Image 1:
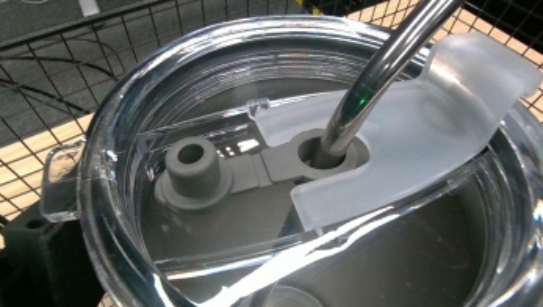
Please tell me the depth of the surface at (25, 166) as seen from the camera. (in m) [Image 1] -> Roughly 0.28 m from the viewpoint.
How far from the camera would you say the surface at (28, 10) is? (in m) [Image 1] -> I'd say 1.45 m.
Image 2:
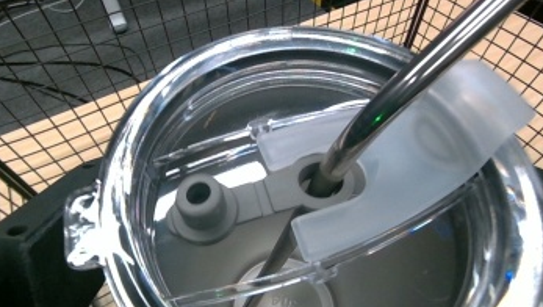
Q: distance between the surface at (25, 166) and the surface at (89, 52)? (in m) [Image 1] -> I get 1.24 m.
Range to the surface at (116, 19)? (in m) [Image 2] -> I'd estimate 1.48 m.
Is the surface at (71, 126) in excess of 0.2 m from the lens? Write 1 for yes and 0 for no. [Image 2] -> 1
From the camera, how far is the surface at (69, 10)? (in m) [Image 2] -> It's 1.54 m away.
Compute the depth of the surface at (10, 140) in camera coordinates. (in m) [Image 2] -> The camera is 0.30 m from the surface at (10, 140).
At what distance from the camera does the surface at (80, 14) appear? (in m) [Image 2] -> Somewhere near 1.55 m.
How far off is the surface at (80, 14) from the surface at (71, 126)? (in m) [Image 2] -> Roughly 1.53 m in a straight line.
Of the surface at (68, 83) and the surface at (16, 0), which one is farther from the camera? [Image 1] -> The surface at (16, 0) is the more distant one.
